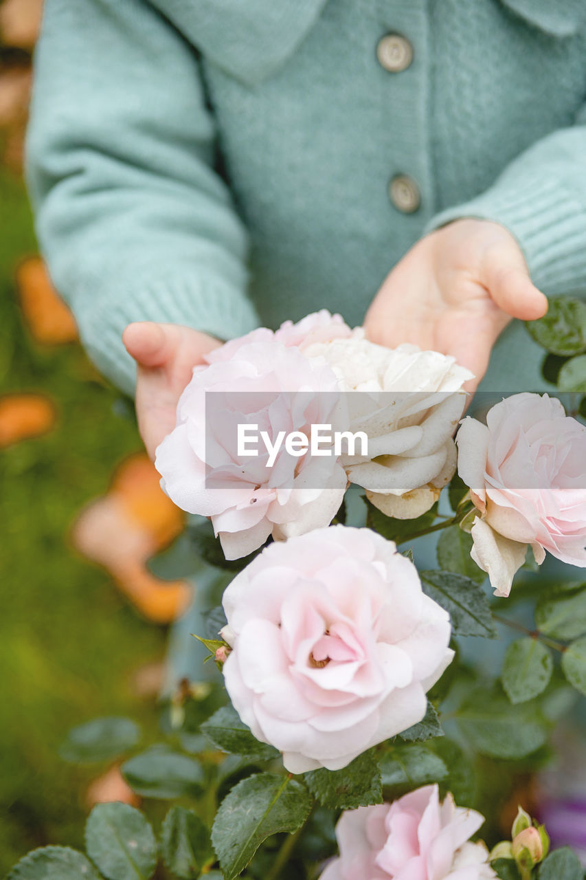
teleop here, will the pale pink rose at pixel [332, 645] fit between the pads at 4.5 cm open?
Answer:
No.
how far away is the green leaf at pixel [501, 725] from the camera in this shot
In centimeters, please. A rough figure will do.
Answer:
Approximately 44 cm.
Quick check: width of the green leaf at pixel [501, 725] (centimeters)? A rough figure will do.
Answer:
Approximately 3 cm.
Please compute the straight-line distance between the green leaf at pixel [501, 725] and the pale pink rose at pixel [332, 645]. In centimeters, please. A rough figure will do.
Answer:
Approximately 16 cm.
